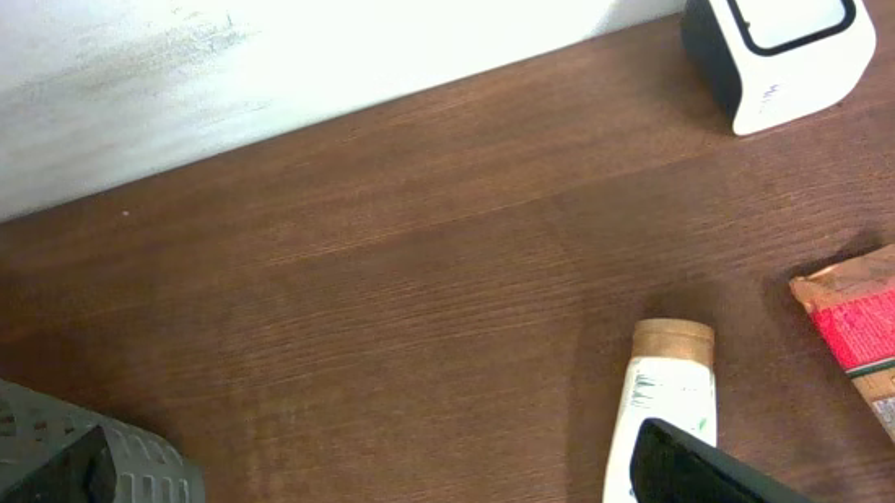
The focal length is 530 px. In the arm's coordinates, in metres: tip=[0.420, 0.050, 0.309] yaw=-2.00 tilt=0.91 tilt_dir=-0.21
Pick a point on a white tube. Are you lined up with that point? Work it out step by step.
White tube: pixel (669, 383)
Where the gripper would land, going straight down: (490, 490)
Gap right in the picture ≈ 0.119 m
Gap up in the picture ≈ 0.062 m
Picture right, in the arm's axes = (cos(yaw), sin(yaw)) = (cos(-2.00), sin(-2.00)) = (-0.416, -0.909)
Picture up, in the arm's axes = (-sin(yaw), cos(yaw)) = (0.909, -0.416)
Move = gap right × picture right + gap up × picture up = 0.119 × (-0.416, -0.909) + 0.062 × (0.909, -0.416) = (0.007, -0.134) m
Goal = tip + move = (0.420, 0.050) + (0.007, -0.134) = (0.427, -0.084) m
Distance to move = √(0.007² + (-0.134)²) = 0.134 m
Lined up (within 0.02 m)? 0.134 ≥ 0.02, so no
